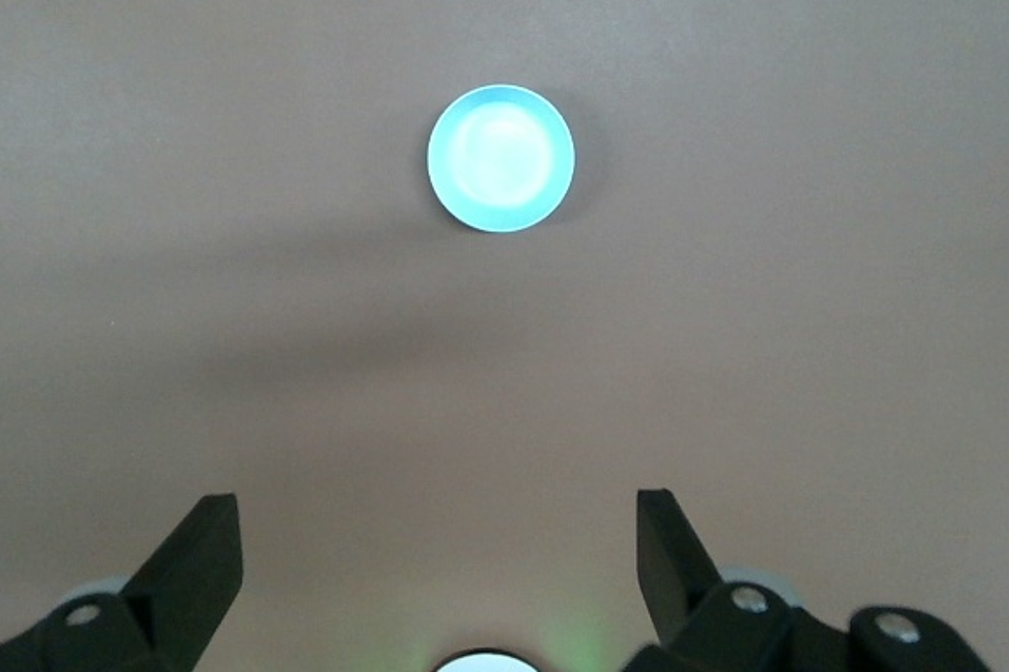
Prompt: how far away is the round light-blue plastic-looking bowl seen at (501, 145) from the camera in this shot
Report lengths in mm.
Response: 584 millimeters

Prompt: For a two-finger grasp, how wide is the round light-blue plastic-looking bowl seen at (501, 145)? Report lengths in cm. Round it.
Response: 12 centimeters

